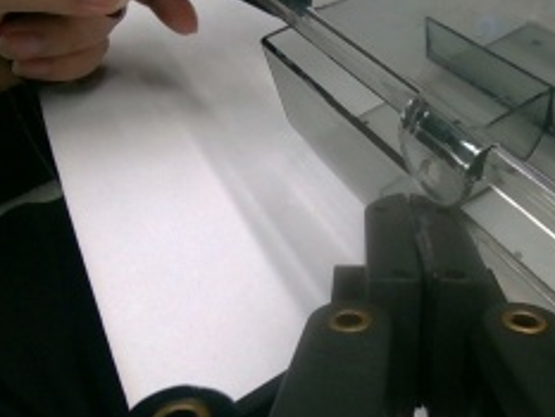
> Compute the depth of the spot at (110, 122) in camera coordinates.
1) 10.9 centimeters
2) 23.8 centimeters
2)
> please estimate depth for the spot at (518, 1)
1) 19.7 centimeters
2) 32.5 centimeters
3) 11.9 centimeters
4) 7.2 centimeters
1)
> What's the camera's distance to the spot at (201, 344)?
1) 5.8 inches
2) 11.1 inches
1)
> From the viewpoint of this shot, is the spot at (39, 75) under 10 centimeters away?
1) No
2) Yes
1)
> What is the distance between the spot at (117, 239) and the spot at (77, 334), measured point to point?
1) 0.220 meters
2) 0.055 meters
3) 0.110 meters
3)
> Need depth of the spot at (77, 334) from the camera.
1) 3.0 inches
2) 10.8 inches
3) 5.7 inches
2)
